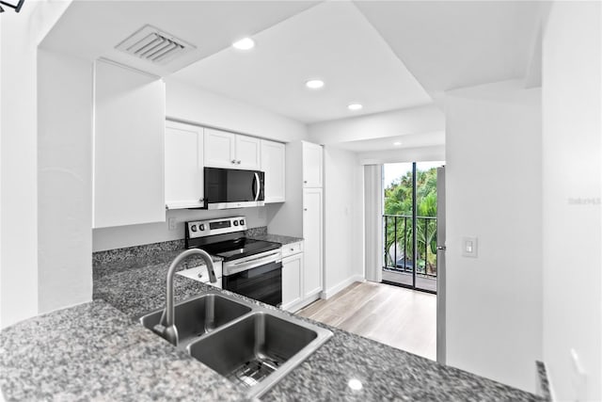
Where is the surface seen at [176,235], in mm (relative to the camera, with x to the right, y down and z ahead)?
(-1187, 331, 2893)

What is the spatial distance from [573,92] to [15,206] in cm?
208

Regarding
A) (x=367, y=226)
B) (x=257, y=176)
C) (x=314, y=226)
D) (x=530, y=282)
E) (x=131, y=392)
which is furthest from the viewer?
(x=367, y=226)

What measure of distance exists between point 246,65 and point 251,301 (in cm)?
171

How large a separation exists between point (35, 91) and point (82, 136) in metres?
0.23

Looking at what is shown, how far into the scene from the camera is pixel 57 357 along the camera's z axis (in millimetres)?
851

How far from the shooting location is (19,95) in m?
1.38

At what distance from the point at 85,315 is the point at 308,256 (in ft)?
9.11

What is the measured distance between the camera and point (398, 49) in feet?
4.66

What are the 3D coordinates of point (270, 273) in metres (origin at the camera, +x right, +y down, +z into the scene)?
(-0.31, 0.74, 3.09)

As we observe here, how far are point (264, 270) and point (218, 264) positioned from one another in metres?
0.54

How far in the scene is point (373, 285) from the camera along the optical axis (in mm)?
4625

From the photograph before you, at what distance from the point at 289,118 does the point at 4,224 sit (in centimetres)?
288

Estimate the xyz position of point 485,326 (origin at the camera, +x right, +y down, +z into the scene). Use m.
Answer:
(1.11, 0.75, 1.83)

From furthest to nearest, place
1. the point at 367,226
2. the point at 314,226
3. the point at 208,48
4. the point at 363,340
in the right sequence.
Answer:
the point at 367,226
the point at 314,226
the point at 208,48
the point at 363,340

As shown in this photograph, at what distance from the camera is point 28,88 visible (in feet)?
4.34

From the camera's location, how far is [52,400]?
0.67m

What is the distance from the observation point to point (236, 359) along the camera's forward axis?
1.21 m

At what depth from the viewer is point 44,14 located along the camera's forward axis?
1220 millimetres

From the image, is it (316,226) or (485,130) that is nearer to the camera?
(485,130)

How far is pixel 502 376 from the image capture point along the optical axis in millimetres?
1790

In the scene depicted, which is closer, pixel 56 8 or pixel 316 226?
pixel 56 8

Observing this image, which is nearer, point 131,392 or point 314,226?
point 131,392
